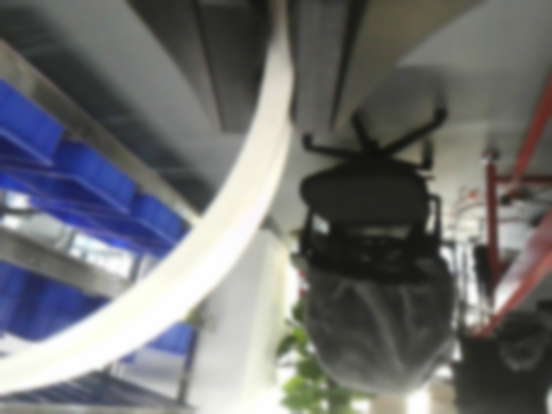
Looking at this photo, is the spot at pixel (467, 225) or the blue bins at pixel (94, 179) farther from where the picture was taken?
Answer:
spot at pixel (467, 225)
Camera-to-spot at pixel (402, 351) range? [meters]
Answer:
1.77
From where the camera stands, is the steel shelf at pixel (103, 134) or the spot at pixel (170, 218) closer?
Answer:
steel shelf at pixel (103, 134)
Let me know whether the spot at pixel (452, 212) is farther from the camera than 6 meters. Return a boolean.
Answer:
False
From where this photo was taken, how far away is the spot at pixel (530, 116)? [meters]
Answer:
1.74
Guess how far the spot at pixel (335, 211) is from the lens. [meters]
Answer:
1.87
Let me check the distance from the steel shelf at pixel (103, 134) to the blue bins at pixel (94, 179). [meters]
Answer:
0.18
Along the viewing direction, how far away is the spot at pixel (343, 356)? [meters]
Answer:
1.87
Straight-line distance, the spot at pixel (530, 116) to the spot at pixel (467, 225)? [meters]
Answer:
1.11
